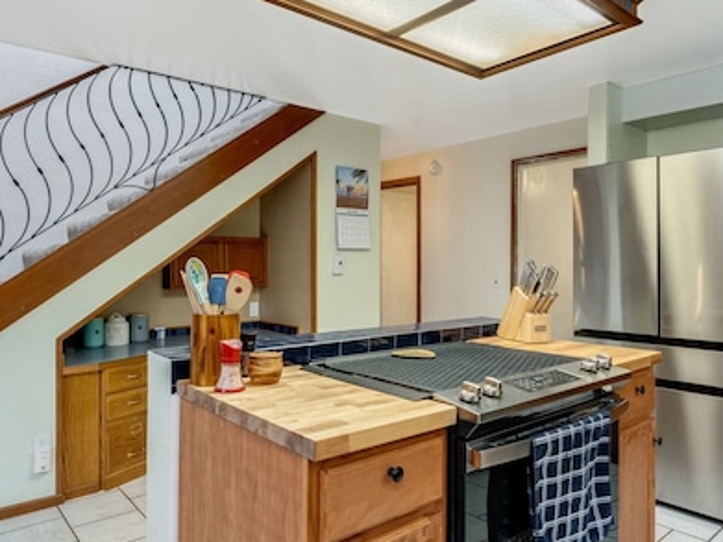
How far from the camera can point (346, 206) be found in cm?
425

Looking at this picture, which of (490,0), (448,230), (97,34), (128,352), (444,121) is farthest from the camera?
(448,230)

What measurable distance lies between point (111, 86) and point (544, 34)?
288 cm

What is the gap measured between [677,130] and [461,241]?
1.98 metres

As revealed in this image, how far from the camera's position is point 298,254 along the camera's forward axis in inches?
167

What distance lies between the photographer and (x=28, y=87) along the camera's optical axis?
3716mm

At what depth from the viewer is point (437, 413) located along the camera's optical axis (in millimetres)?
1235

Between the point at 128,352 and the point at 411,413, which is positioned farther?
the point at 128,352

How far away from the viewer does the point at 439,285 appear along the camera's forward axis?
5.24 m

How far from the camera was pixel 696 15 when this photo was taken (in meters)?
2.43

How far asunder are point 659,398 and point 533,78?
195cm

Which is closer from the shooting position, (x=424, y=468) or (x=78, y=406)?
(x=424, y=468)

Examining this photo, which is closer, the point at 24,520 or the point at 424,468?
the point at 424,468

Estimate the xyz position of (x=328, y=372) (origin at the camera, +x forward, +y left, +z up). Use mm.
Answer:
(1649, 100, -308)

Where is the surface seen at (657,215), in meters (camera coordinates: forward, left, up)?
(2.83, -1.53, 0.29)

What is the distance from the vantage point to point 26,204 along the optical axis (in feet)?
11.3

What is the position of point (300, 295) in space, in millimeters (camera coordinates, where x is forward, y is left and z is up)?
(4236, 470, -189)

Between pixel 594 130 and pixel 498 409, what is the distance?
104 inches

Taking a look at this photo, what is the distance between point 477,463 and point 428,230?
165 inches

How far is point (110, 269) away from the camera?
3.12m

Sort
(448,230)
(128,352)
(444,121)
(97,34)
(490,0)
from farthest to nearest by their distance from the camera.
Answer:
(448,230) > (444,121) > (128,352) > (97,34) > (490,0)

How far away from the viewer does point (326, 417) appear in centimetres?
117

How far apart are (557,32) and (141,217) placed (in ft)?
7.80
